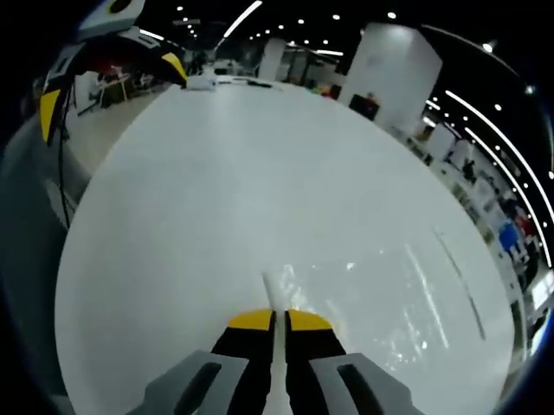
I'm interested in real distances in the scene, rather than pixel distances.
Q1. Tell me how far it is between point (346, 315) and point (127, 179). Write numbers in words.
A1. Eleven inches.

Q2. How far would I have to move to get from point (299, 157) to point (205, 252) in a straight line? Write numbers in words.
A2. Nine inches.

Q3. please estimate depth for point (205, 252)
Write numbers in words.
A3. Six inches.

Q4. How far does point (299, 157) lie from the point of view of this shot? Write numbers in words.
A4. Twelve inches.

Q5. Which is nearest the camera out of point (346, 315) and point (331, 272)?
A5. Point (346, 315).

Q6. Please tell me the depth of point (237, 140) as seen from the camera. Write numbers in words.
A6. Eleven inches.

